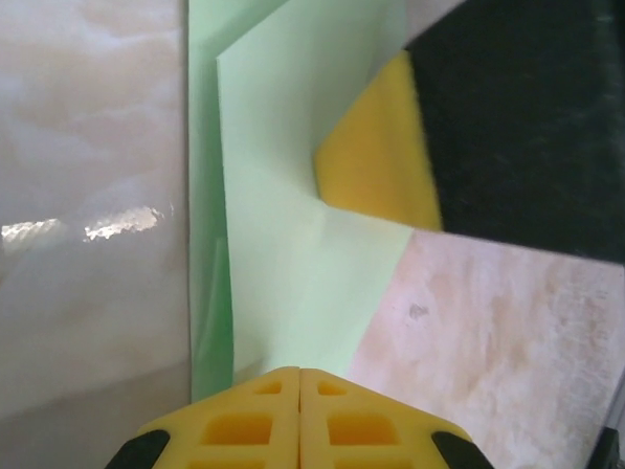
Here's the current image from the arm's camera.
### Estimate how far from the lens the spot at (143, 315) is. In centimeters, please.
8.7

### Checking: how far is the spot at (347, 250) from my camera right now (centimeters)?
13.4

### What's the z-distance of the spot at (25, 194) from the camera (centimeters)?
7.2

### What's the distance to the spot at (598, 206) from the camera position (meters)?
0.060

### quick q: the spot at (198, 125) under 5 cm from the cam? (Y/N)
N

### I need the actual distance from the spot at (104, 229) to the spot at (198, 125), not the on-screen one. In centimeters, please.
3.3

